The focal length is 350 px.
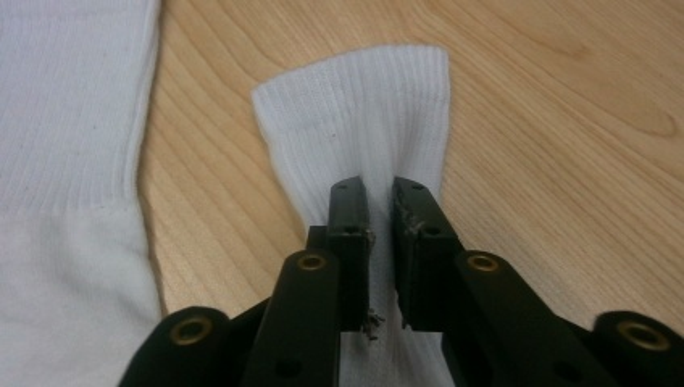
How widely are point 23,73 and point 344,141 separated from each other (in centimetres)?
12.5

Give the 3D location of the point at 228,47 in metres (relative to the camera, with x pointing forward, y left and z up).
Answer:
(0.136, 0.044, 0.057)

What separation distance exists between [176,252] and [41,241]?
0.041 m

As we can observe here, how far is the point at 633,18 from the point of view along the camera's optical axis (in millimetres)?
142

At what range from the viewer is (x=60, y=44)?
13.3cm

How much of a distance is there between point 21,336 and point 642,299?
7.32 inches

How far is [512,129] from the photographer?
0.126 meters

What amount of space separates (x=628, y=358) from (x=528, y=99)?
10.2cm

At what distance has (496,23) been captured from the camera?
0.460 feet

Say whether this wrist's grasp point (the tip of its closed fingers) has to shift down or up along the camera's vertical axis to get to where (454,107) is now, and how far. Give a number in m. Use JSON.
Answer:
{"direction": "up", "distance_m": 0.038}

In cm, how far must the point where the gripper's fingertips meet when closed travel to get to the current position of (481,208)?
3.8

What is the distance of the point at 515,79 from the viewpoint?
132 millimetres

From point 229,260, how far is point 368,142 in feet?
0.187

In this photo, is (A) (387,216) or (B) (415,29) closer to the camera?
(A) (387,216)

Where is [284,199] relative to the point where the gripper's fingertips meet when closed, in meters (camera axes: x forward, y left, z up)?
(0.000, 0.027, 0.005)

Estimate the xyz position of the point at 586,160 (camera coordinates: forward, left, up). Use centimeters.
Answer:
(12.2, -8.6, 1.1)

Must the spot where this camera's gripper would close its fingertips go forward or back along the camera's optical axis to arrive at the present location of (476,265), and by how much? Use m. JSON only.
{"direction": "back", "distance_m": 0.041}

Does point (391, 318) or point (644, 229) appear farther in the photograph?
point (644, 229)

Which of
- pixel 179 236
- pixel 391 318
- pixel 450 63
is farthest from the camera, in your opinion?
pixel 450 63

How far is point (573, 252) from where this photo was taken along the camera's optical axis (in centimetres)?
11.2

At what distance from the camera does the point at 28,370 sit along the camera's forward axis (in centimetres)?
9.9

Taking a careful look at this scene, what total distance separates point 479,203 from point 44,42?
0.565 feet

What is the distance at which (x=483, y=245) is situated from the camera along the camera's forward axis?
0.371 feet

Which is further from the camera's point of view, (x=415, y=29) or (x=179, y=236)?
(x=415, y=29)

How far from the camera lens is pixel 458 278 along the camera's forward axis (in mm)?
68

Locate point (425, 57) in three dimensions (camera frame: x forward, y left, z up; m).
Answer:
(0.118, -0.028, 0.046)

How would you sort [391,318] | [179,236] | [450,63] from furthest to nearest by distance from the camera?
1. [450,63]
2. [179,236]
3. [391,318]
